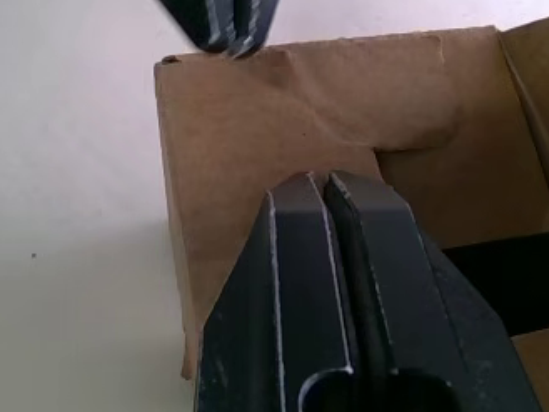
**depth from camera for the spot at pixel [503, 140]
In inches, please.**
4.6 in.

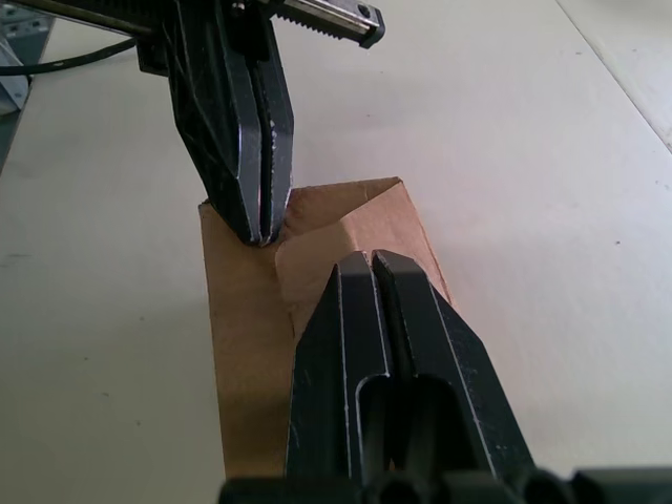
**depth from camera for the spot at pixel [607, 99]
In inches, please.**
10.5 in.

